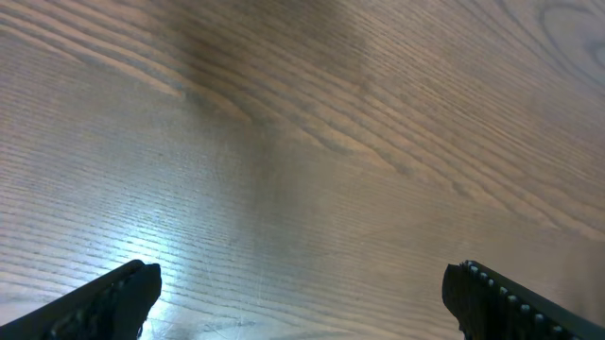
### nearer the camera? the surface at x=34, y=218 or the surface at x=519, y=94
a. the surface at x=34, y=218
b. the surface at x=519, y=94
a

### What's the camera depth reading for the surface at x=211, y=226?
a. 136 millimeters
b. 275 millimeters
b

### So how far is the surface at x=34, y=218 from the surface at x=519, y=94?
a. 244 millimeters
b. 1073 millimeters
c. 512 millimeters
c

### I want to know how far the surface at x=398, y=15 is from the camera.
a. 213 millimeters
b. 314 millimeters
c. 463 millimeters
b

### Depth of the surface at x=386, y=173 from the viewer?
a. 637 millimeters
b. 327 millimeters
b

